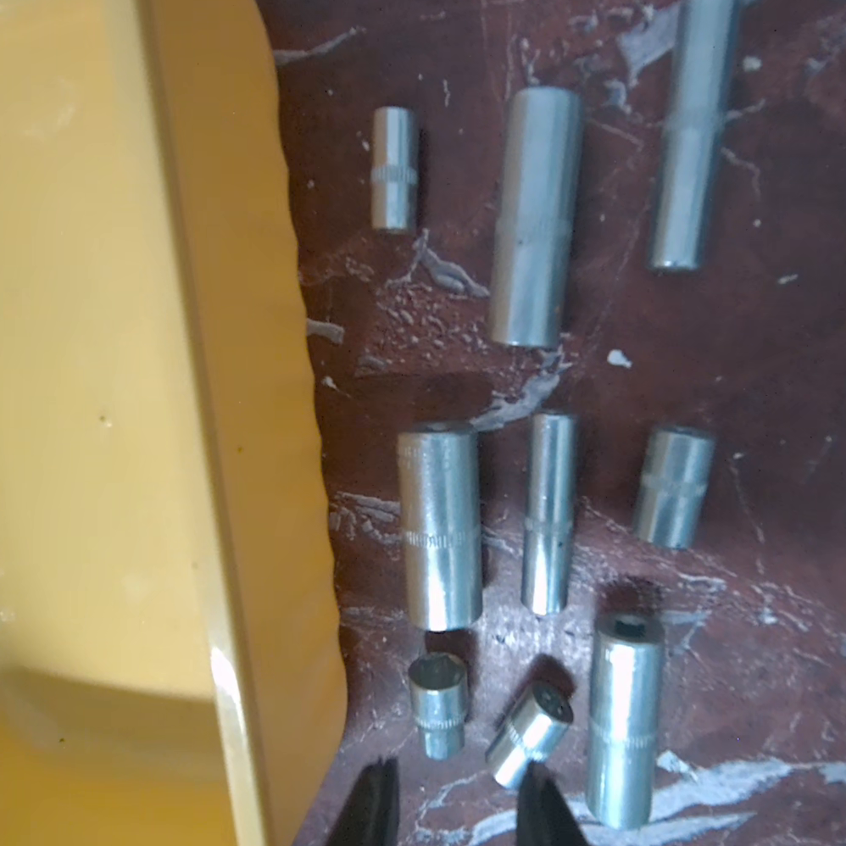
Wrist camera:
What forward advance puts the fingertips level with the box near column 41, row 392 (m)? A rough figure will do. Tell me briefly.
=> 0.10 metres more.
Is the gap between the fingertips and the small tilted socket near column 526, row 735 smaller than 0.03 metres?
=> No.
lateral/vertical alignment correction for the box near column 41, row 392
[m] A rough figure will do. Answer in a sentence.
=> Shift it 0.13 metres left and 0.03 metres up.
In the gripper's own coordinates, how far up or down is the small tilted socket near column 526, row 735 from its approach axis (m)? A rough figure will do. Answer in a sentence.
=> Move the gripper 0.04 metres down.
